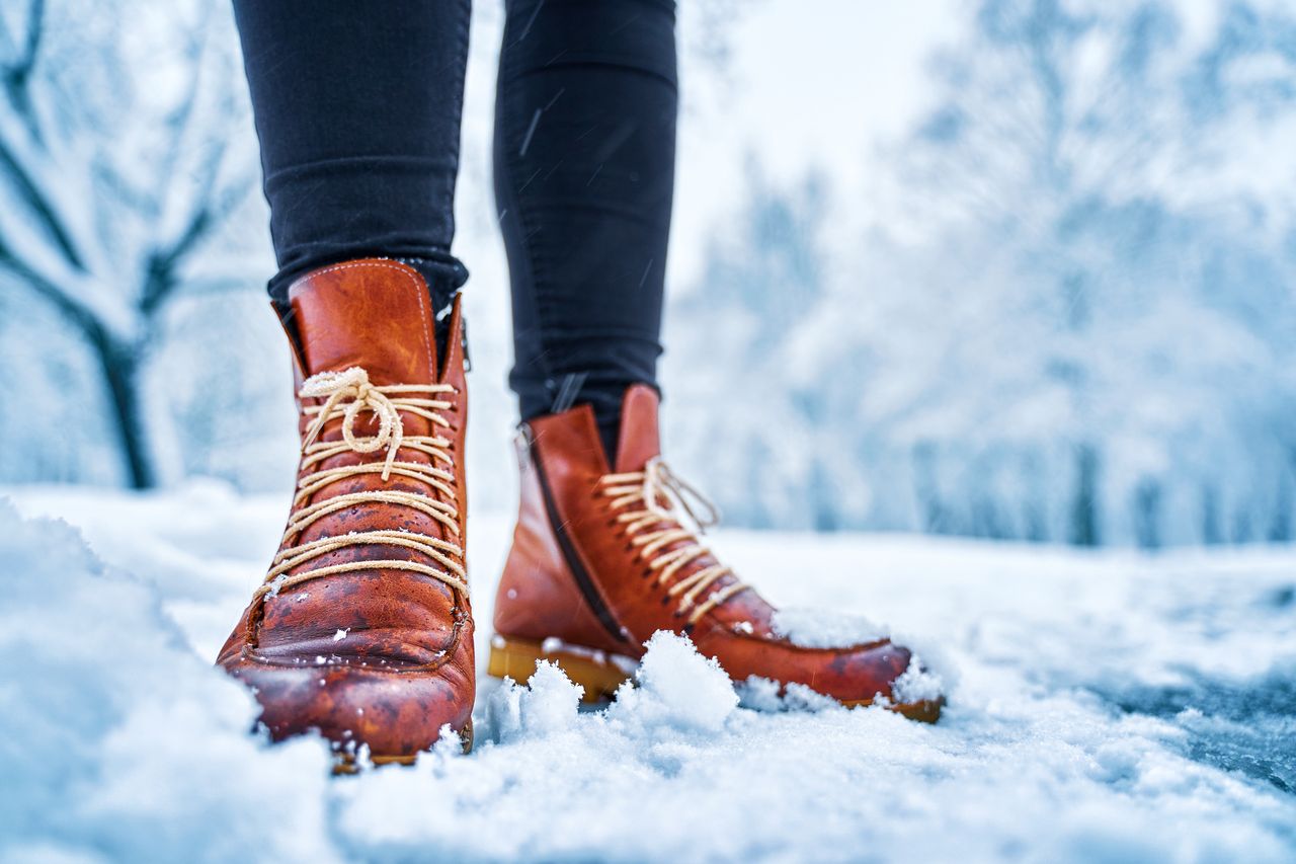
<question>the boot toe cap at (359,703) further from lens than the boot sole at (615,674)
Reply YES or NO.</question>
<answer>NO</answer>
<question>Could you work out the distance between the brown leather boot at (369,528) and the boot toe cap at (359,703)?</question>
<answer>About 10.3 cm</answer>
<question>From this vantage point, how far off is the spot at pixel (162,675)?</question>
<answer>About 30.3 cm</answer>
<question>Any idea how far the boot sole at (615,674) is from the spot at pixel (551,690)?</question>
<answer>About 13.5 cm</answer>
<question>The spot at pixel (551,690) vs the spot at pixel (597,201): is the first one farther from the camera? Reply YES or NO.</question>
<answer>NO</answer>
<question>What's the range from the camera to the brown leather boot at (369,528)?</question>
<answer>About 43.3 cm</answer>
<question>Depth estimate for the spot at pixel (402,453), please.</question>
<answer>About 46.6 cm</answer>
